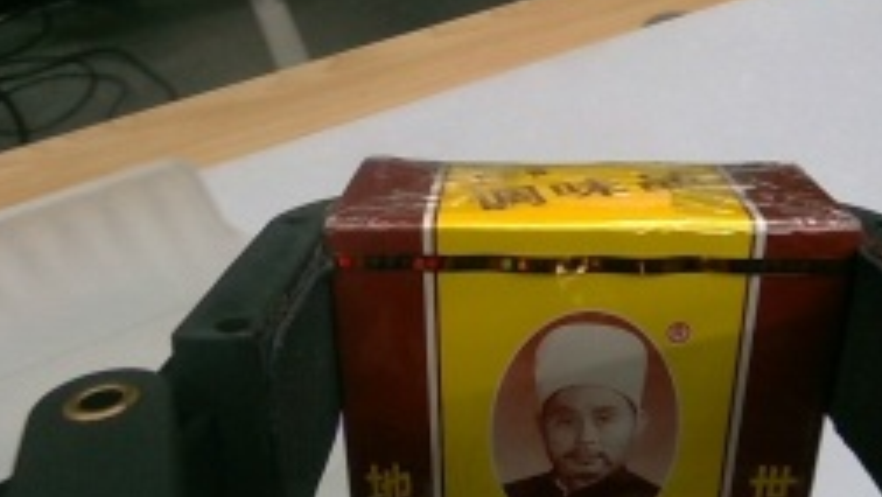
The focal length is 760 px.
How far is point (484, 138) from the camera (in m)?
0.401
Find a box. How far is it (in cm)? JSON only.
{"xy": [589, 306], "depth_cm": 8.0}
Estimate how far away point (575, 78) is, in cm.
43.4
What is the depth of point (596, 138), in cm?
40.0
